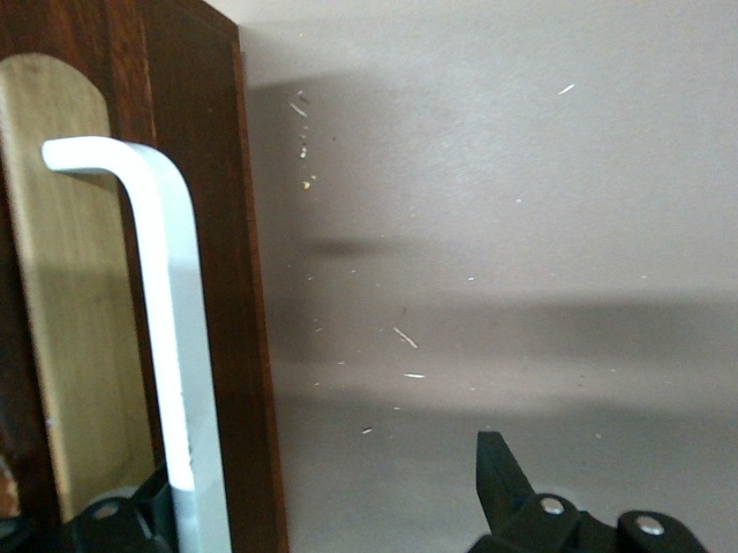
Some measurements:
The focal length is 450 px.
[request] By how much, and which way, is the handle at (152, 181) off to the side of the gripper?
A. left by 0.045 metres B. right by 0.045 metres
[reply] A
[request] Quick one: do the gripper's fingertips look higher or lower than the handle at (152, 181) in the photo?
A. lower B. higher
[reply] A
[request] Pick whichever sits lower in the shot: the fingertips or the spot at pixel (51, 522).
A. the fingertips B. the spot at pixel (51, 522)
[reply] B
